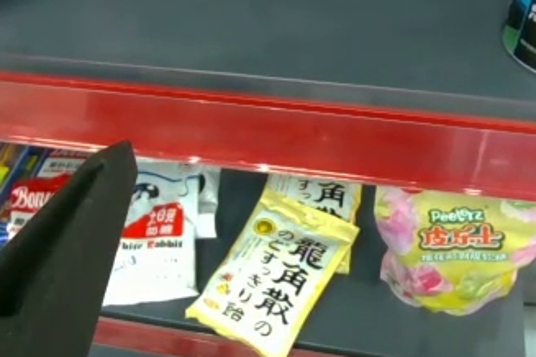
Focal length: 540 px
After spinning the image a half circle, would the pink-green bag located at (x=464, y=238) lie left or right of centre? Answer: Left
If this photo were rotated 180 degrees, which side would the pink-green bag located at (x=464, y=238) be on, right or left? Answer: Left
